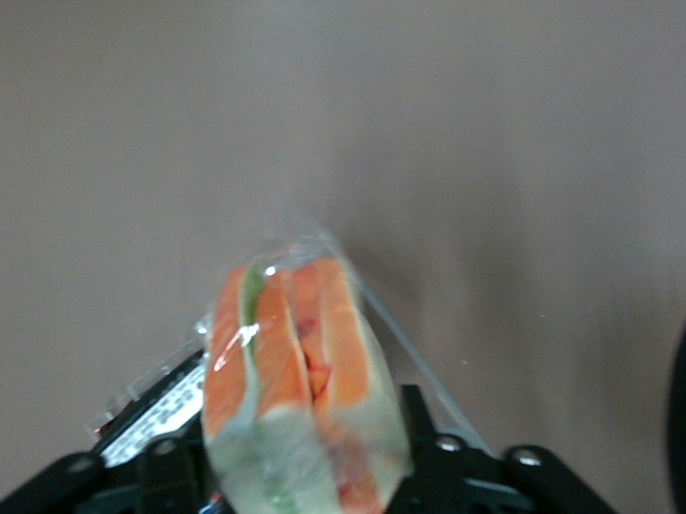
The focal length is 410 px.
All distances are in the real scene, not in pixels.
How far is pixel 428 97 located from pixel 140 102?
0.809 feet

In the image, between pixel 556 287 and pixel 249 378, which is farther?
pixel 556 287

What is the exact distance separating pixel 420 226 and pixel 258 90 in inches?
7.08

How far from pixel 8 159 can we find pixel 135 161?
114 mm

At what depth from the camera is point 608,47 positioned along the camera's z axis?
0.342m

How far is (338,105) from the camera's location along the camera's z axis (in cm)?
34.9

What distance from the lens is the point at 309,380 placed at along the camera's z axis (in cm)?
11.2

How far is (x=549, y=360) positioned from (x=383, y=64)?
0.283 meters

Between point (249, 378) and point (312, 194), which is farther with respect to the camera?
point (312, 194)

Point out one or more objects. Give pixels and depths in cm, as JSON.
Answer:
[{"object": "wrapped wedge", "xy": [295, 386], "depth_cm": 11.0}]

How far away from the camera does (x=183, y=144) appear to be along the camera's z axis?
352mm

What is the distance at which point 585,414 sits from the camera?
336 millimetres

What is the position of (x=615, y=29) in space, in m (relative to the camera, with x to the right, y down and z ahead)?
(0.224, -0.191, 0.342)

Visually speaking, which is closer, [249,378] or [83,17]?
[249,378]

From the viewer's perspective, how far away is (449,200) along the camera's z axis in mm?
344

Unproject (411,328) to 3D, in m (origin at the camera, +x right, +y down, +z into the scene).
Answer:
(0.052, 0.058, 0.342)

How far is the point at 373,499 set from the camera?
11.3 cm

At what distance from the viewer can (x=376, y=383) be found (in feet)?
0.365
